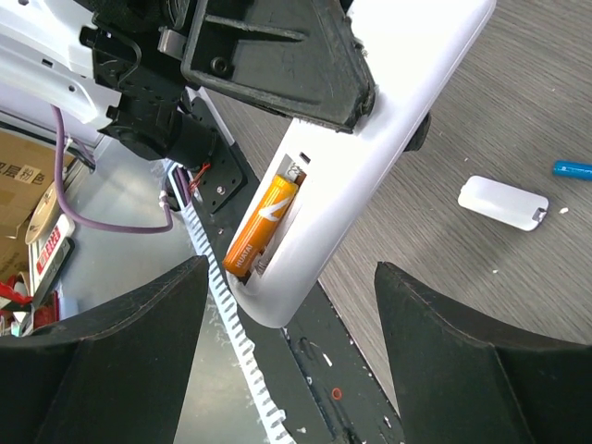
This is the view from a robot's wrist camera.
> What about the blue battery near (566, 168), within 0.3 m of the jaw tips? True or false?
True.
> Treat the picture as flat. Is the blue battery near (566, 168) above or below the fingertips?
Above.
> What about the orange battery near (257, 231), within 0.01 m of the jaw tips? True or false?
False.
